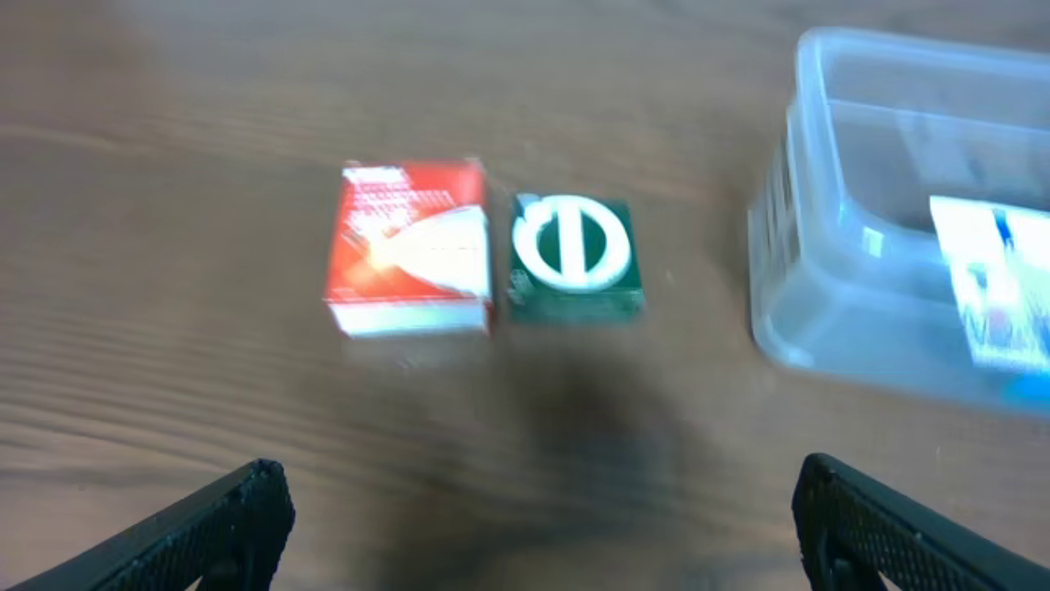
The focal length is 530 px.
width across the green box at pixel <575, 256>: 0.06 metres
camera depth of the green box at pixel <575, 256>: 0.25 metres
